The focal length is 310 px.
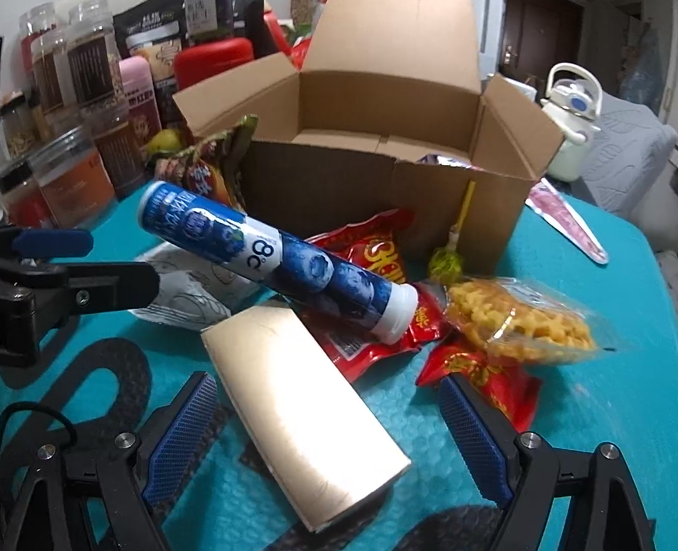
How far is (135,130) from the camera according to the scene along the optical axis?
0.293 m

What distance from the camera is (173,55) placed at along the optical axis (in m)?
0.313

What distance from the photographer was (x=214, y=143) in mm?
162

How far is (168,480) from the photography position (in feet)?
0.213

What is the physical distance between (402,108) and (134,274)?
365mm

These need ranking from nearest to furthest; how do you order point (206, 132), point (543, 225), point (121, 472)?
point (121, 472) < point (206, 132) < point (543, 225)

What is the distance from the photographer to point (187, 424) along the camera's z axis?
8.3cm

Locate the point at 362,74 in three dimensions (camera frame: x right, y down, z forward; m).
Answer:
(0.031, -0.252, 0.331)

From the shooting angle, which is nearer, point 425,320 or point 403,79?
point 425,320

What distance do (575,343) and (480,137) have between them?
0.279 m

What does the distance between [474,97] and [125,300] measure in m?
0.400

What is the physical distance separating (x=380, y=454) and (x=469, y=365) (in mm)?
64

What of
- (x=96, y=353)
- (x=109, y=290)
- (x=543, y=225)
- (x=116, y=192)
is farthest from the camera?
(x=116, y=192)

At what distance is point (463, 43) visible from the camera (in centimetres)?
31.1

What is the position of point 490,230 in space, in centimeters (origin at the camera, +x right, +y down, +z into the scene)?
(10.1, -3.1, 18.9)

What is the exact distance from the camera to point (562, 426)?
0.133 meters

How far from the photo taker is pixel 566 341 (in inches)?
4.55

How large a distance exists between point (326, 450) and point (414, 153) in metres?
0.342

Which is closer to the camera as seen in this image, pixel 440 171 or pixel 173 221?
pixel 173 221

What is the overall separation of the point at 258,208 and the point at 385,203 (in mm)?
95

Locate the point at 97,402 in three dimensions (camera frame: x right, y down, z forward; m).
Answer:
(-0.146, 0.075, 0.135)

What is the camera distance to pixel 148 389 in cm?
14.6

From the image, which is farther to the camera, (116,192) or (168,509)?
(116,192)
